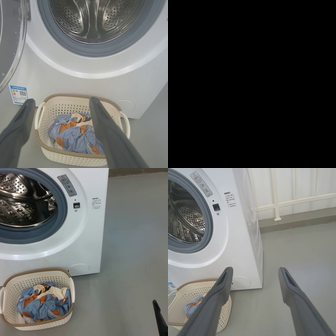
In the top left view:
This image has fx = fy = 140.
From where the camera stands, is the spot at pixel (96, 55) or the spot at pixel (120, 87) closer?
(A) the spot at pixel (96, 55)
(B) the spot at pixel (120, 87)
A
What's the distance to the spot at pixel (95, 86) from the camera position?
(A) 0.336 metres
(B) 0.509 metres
B
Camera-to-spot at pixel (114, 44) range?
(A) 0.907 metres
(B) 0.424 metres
B
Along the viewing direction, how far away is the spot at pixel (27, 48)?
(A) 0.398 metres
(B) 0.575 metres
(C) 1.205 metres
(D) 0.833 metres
A
